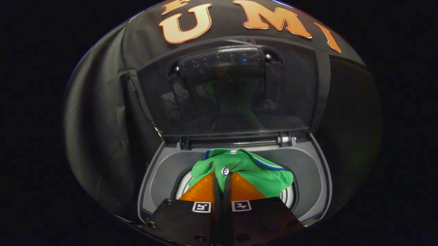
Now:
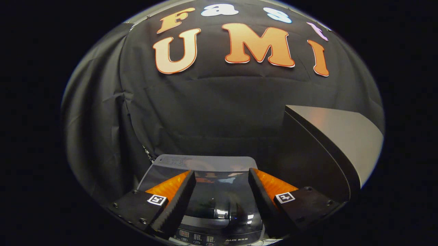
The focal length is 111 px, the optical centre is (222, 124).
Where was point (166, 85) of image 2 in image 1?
[177, 55]
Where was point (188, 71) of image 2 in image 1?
[202, 36]
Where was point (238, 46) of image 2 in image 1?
[255, 16]
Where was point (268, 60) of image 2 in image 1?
[287, 29]
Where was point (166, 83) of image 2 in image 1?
[176, 53]
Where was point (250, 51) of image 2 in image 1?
[267, 20]
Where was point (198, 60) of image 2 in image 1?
[213, 26]
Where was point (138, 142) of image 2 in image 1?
[147, 122]
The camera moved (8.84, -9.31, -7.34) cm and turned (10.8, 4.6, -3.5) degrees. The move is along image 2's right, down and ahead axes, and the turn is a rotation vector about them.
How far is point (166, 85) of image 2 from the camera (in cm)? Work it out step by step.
Same point in image 1: (177, 55)
Lens distortion: too large to triangulate
Estimated depth ≈ 55.7 cm
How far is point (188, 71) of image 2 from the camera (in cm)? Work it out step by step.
Same point in image 1: (202, 36)
Lens distortion: too large to triangulate
Estimated depth ≈ 50.5 cm
